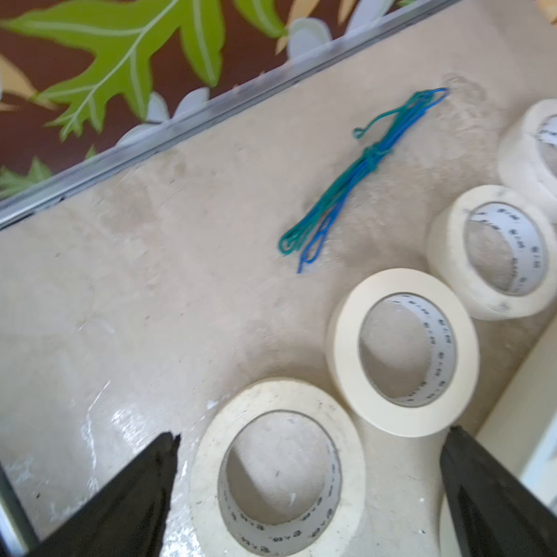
(1) You're looking through the wrist camera. How would you move to aim straight at the art tape roll at (318, 532)?
a: right 1 mm, up 144 mm
b: right 1 mm, down 144 mm
Solution: b
(2) Determine if the end effector, advanced 100 mm along its pointing direction, would still be short of the art tape roll at (318, 532).
a: Yes
b: No
Solution: b
